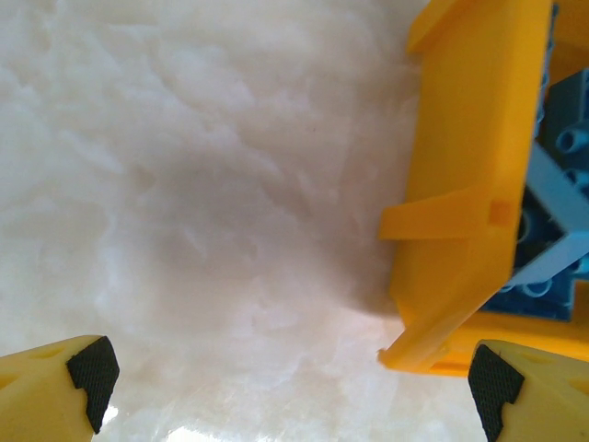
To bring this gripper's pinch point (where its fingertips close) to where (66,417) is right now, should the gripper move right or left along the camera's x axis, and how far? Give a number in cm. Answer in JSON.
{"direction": "left", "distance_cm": 4.8}

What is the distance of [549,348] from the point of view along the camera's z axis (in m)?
0.13

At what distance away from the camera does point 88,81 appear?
155mm

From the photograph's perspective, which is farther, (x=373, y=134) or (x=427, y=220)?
(x=373, y=134)

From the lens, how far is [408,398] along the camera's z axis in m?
0.17

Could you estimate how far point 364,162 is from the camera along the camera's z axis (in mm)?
169

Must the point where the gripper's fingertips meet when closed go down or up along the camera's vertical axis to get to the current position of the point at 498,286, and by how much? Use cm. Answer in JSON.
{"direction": "up", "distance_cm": 1.8}

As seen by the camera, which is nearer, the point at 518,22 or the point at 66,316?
the point at 518,22

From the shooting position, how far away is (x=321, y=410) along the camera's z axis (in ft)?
0.52

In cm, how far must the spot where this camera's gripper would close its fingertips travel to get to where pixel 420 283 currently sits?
6.5

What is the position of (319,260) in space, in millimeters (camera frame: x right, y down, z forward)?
(14, 16, 164)

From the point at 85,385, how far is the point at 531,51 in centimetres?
13.9

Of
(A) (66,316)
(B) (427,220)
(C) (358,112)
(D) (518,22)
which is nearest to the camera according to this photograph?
(D) (518,22)

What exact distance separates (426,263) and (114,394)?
13.6 centimetres

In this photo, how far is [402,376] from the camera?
166 millimetres

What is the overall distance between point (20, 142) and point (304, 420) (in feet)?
0.56

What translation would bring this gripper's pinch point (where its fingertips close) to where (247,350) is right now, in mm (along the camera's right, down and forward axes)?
(-19, 20, 63)

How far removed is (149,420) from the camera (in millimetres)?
150

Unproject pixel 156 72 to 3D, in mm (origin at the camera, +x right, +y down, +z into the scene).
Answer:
(-58, -67, 159)

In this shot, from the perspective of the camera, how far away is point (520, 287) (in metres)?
0.15

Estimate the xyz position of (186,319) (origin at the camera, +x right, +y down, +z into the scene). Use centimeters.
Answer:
(-4.4, 4.1, 15.4)

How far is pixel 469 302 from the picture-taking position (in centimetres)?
9.9

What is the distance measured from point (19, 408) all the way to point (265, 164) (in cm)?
12.2

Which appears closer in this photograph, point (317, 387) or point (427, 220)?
point (427, 220)

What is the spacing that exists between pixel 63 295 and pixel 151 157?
6.8 centimetres

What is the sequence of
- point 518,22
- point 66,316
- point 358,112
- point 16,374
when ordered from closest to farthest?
point 16,374 → point 518,22 → point 66,316 → point 358,112

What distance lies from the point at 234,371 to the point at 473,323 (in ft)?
0.32
